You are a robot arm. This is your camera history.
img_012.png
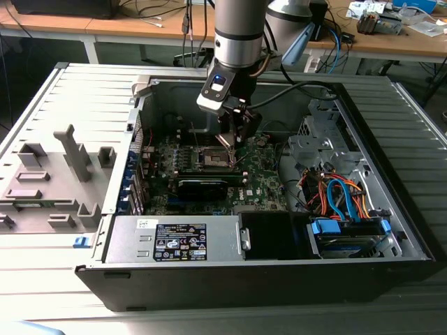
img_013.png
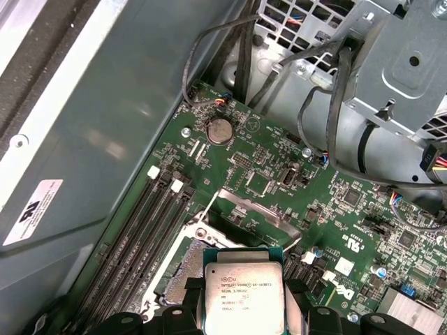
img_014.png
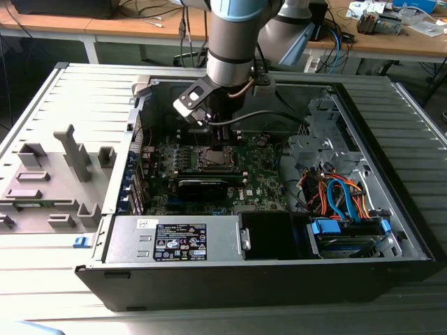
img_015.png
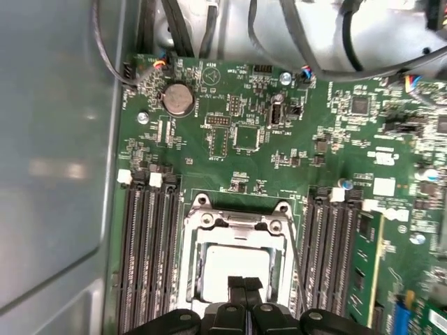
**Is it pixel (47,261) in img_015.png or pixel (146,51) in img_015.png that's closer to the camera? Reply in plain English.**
Of pixel (47,261) in img_015.png and pixel (146,51) in img_015.png, the lower depth value goes to pixel (47,261) in img_015.png.

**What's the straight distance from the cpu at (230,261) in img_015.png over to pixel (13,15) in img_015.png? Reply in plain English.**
Pixel (13,15) in img_015.png lies at a distance from the cpu at (230,261) in img_015.png of about 6.5 in.

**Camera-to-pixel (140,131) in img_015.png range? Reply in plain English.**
The depth of pixel (140,131) in img_015.png is 7.5 in.

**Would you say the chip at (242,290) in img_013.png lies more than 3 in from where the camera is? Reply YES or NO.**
YES.

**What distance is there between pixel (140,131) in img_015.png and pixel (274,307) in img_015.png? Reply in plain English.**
The straight-line distance between pixel (140,131) in img_015.png and pixel (274,307) in img_015.png is 5.5 in.

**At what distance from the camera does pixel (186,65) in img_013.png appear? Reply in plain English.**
The distance between the camera and pixel (186,65) in img_013.png comes out to 7.4 in.

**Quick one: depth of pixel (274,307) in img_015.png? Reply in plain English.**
From the lens, pixel (274,307) in img_015.png is about 4.3 in away.

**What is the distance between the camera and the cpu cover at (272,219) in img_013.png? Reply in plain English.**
From where the picture was taken, the cpu cover at (272,219) in img_013.png is about 8.9 in away.

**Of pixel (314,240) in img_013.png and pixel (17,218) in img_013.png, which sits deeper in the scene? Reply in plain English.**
From the camera's viewpoint, the farther of pixel (314,240) in img_013.png and pixel (17,218) in img_013.png is pixel (314,240) in img_013.png.

